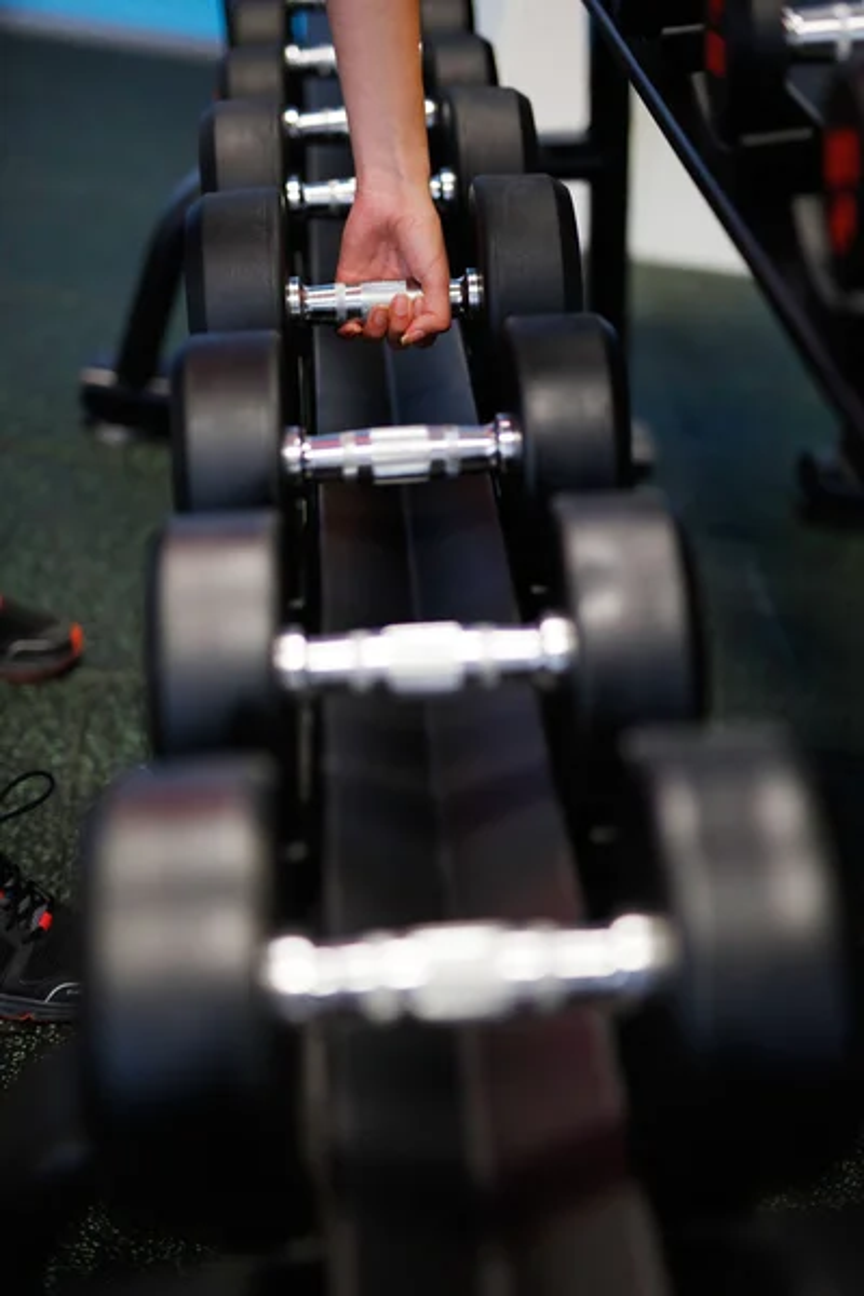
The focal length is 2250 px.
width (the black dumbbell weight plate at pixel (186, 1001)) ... 6.5 centimetres.
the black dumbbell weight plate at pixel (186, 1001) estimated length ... 17.3 centimetres.
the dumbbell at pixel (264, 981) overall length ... 28.4 centimetres.
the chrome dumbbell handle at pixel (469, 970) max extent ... 15.6 centimetres.
